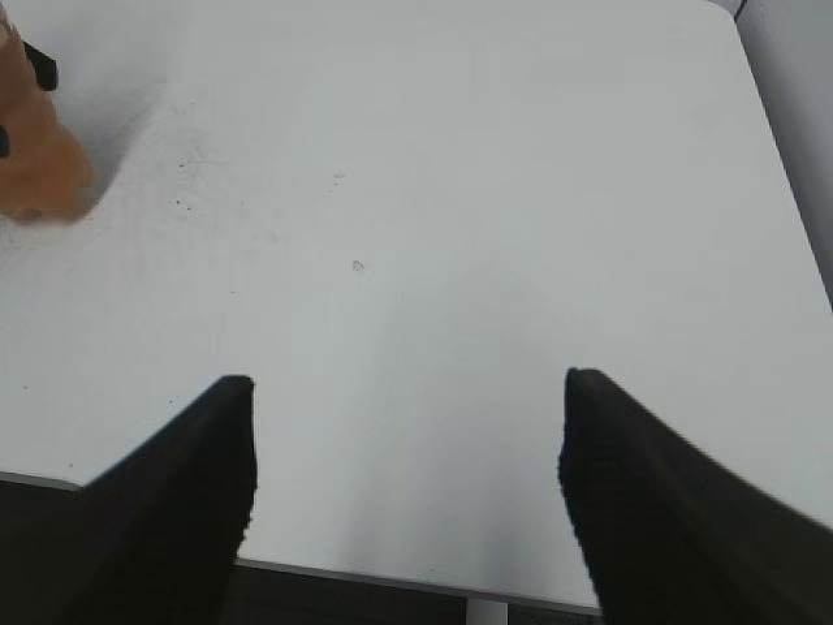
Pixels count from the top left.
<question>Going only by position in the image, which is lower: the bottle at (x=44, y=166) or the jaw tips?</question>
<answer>The jaw tips</answer>
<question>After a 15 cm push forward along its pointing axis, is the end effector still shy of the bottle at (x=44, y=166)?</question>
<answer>Yes</answer>
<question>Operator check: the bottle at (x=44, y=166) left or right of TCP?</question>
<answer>Left</answer>
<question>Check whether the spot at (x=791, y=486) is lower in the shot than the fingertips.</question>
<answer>Yes</answer>
